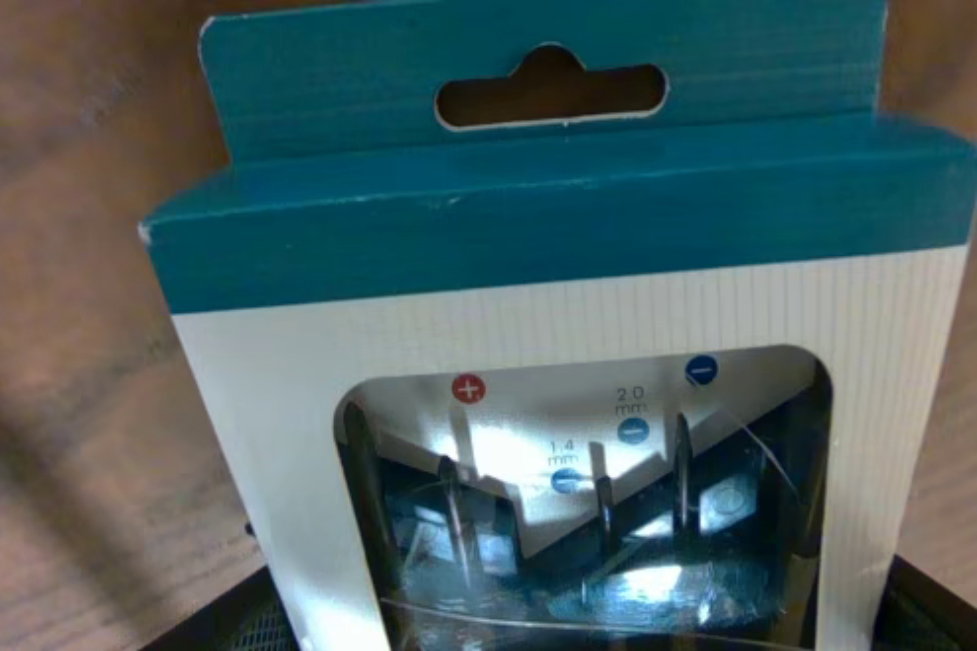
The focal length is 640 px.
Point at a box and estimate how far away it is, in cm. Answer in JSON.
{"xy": [561, 328], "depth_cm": 5.7}
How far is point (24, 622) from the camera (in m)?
0.10
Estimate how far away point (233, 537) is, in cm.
9.4
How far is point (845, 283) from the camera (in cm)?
5.6
